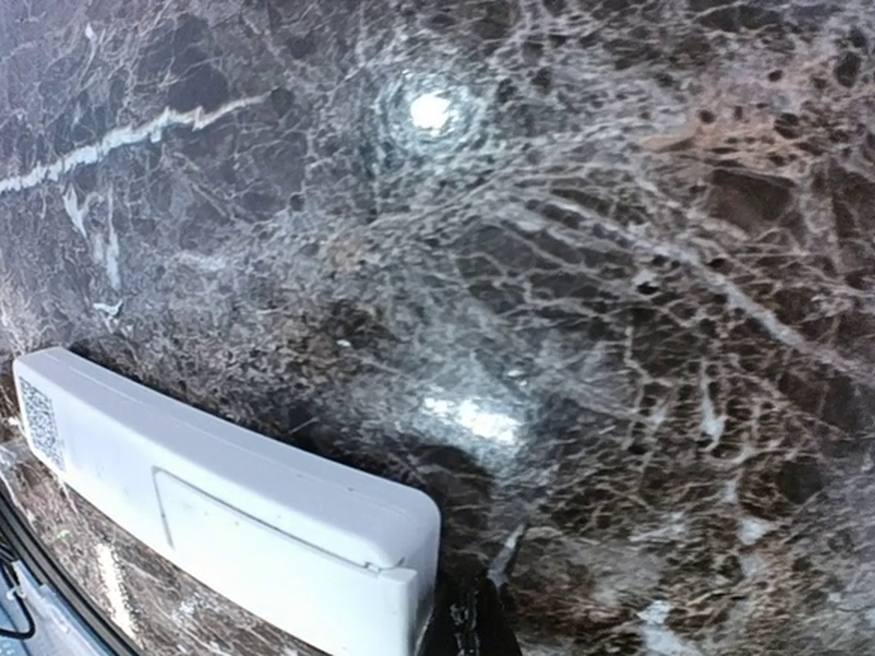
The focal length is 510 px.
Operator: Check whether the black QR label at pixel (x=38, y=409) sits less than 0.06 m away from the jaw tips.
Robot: no
